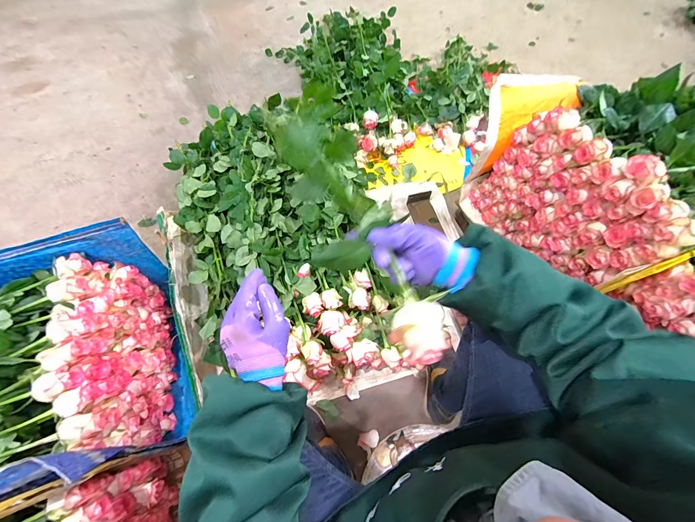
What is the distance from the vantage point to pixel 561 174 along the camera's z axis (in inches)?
26.46

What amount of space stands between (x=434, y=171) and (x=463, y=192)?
0.259 metres

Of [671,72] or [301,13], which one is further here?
[301,13]

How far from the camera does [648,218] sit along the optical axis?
0.543 metres

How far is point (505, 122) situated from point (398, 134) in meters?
0.475

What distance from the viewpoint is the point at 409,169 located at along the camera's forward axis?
114.9cm

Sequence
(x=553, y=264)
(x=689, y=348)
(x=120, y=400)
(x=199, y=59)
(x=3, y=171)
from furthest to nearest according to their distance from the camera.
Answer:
1. (x=199, y=59)
2. (x=3, y=171)
3. (x=553, y=264)
4. (x=120, y=400)
5. (x=689, y=348)

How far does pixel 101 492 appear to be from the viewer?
469 millimetres

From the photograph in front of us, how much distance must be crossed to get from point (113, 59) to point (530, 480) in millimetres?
2131

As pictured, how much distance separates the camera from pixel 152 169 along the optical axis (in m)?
1.151

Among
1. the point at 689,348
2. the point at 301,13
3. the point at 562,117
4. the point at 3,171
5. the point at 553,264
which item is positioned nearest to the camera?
the point at 689,348

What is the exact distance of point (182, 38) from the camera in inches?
62.78

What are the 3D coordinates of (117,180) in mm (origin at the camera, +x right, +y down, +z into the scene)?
(-872, -304, 1117)

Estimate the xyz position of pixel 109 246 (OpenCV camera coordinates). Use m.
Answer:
(-0.513, -0.030, 0.636)

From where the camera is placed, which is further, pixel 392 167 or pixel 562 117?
pixel 392 167

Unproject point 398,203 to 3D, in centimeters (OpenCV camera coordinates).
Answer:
(18.5, -20.9, 106.7)

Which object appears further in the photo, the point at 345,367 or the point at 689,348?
the point at 345,367

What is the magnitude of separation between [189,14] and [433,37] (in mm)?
1458

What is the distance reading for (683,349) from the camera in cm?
29.1

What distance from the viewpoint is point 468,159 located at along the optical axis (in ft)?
3.915

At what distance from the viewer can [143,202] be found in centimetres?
107.5

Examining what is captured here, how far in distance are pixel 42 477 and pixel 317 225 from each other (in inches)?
25.93

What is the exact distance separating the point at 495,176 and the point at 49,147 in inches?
66.75
